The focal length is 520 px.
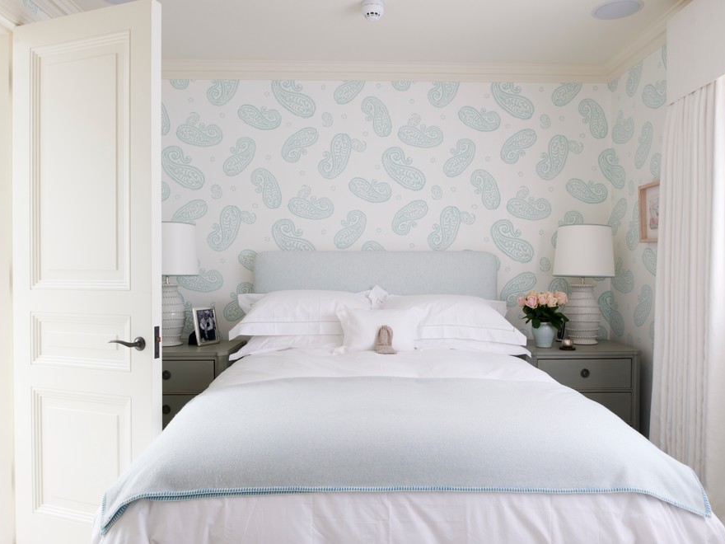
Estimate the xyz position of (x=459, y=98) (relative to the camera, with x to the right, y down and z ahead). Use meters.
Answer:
(0.66, -1.18, 3.51)

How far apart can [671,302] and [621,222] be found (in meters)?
0.97

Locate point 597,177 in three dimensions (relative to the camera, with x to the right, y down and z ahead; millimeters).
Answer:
(1613, -647, 3514)

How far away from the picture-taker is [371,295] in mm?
3292

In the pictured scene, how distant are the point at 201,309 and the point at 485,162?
2100 millimetres

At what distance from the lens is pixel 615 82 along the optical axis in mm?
3407

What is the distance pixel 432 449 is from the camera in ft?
4.77

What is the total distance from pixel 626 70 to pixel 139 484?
11.4ft

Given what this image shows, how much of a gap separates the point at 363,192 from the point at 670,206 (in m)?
1.82

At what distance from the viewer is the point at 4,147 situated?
2.25 meters

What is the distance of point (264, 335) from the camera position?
296 cm

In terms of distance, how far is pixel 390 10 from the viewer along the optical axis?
276 centimetres

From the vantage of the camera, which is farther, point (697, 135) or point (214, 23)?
point (214, 23)

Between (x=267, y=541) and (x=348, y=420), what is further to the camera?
(x=348, y=420)

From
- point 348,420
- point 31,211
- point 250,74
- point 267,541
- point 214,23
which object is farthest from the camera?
point 250,74

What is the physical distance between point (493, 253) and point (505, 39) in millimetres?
1337

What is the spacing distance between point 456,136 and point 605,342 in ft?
5.49

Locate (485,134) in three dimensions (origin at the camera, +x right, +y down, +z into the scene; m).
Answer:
(0.84, -0.94, 3.51)

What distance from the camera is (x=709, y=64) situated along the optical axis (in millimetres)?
2319

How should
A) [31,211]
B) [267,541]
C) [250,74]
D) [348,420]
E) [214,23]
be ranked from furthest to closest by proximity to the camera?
[250,74], [214,23], [31,211], [348,420], [267,541]

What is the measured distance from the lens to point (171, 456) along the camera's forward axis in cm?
145

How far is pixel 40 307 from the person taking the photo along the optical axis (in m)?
2.16

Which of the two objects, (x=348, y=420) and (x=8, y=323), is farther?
(x=8, y=323)
